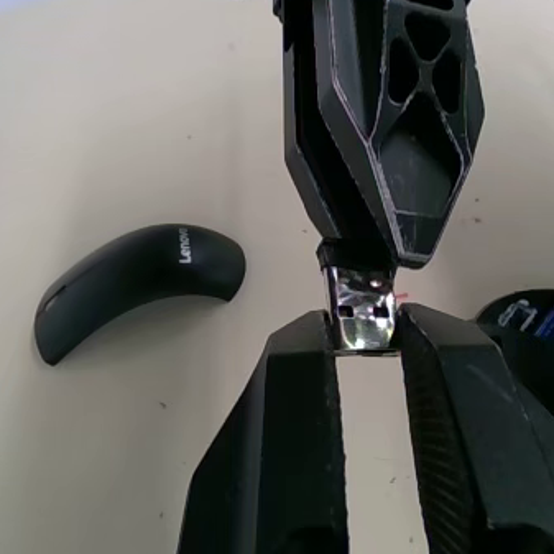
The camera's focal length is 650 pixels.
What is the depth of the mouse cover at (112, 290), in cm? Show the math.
Actual span ≈ 10.8 cm
Opposite edges: (35, 319), (237, 245)
Span in pixels = √((237 - 35)² + (319 - 245)²) = 215 px
Depth = focal length × actual span / span in pixels = 650 × 10.8 / 215 = 32.7 cm
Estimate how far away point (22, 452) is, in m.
0.287
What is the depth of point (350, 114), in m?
0.100
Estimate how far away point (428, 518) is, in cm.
8.0
